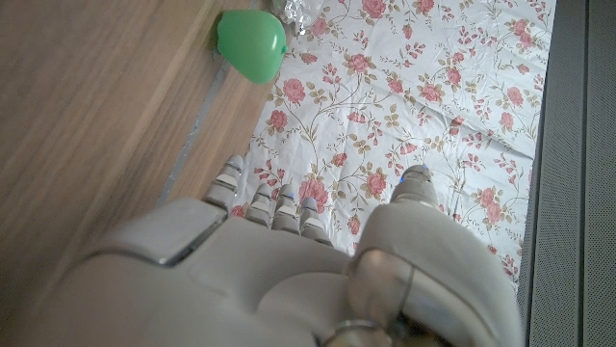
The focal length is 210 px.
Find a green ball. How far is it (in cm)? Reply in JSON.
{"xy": [251, 42], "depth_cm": 22.9}
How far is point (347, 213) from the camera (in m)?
0.57
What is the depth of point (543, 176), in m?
1.28
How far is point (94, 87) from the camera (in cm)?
13.2
